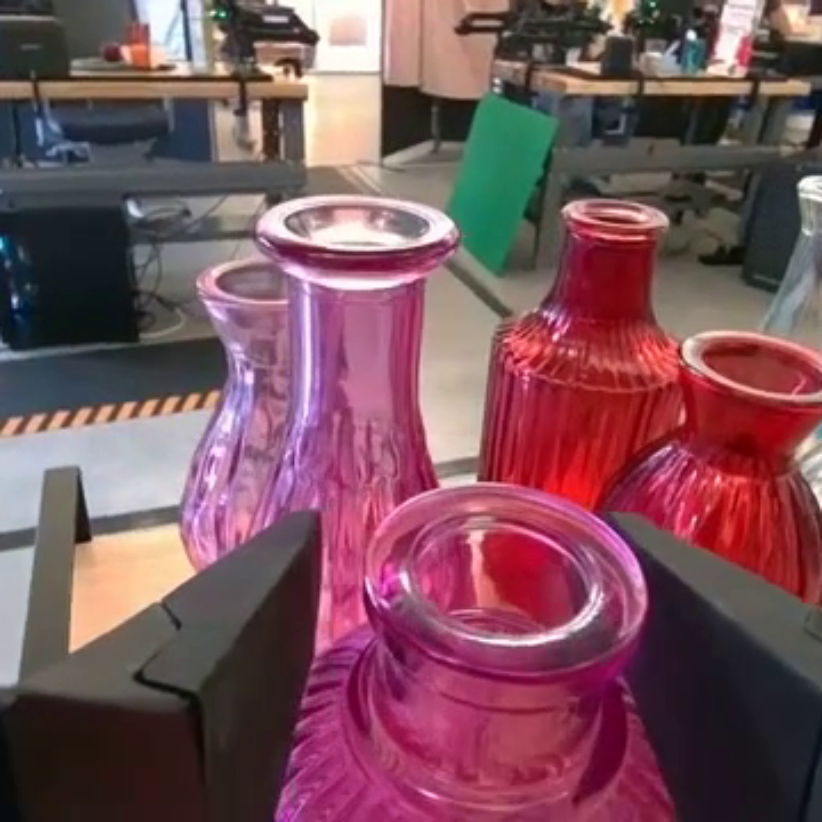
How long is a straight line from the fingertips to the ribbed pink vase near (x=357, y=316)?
Looks like 38 mm.
